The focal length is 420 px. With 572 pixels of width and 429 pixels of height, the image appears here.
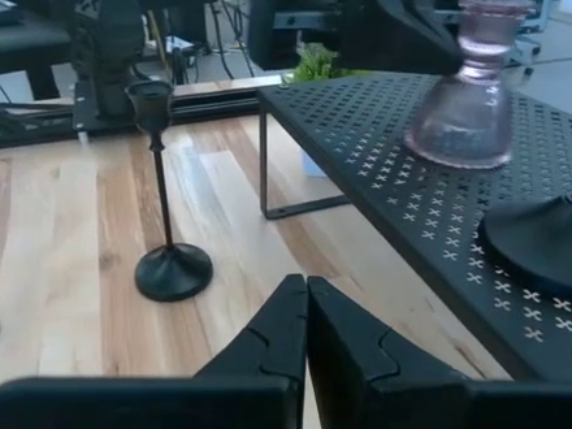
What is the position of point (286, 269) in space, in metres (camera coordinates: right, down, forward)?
(0.000, 0.050, 0.385)

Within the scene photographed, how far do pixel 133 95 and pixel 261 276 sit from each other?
18.5cm

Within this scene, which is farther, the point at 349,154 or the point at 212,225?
the point at 212,225

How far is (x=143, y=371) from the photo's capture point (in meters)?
0.293

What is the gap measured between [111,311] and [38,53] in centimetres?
67.3

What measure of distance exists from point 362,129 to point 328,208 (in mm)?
167

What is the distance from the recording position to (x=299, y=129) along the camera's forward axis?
1.014 ft

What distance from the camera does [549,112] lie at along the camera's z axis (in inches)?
13.53

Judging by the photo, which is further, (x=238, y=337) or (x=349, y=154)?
(x=349, y=154)

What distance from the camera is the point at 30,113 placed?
584 millimetres

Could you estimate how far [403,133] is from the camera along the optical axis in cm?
30.2

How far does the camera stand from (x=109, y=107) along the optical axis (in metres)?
0.593

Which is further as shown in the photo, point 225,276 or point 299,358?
point 225,276

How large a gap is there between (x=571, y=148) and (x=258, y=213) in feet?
0.912

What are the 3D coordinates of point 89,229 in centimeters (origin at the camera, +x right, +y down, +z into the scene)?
(-20.1, 1.5, 42.2)

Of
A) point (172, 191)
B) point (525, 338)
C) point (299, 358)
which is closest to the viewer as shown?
point (299, 358)

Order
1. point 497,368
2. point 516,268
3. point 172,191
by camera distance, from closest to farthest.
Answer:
point 516,268 < point 497,368 < point 172,191

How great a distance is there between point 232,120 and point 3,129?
1.028 ft

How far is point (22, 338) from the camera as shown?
309mm

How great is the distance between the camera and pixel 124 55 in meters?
0.555

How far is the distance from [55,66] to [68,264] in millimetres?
629

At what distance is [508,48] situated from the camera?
0.240 metres

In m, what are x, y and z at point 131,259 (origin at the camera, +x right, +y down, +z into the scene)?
(-0.144, 0.042, 0.388)
